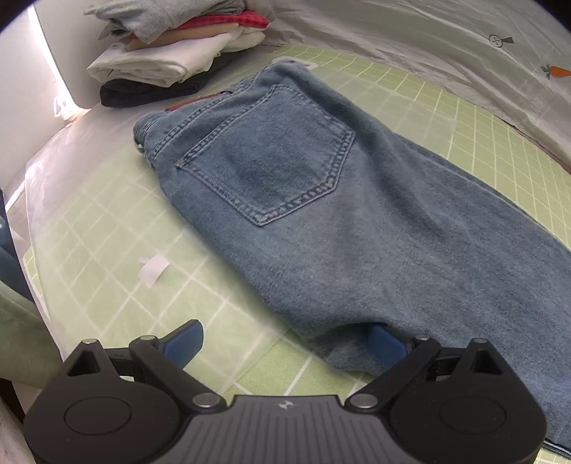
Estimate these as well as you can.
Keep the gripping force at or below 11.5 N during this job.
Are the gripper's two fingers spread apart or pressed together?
The two fingers are spread apart.
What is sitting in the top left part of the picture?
It's a stack of folded cloth items in several colours.
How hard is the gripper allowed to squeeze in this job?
It may squeeze with up to 11.5 N of force.
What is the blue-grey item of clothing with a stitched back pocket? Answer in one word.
Jeans
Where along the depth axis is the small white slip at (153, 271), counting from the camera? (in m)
0.215 m.
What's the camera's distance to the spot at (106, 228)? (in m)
0.241 m.
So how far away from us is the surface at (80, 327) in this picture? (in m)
0.192 m.
